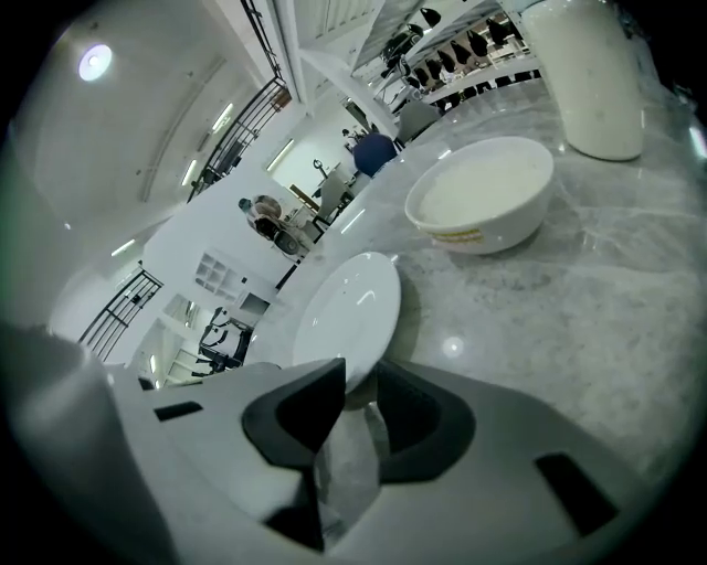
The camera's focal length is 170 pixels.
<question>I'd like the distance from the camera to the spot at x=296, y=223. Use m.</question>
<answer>2.67 meters</answer>
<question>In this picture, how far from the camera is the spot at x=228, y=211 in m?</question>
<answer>2.60 meters</answer>
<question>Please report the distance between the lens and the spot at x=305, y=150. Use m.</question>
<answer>4.07 meters</answer>
